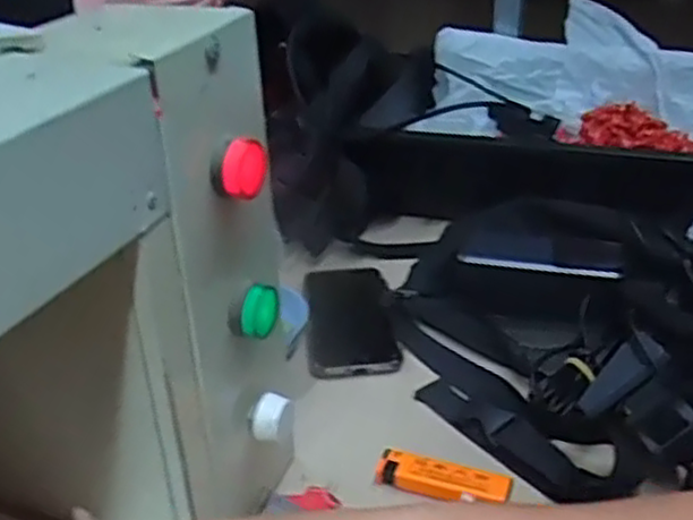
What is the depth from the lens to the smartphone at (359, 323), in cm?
63.0
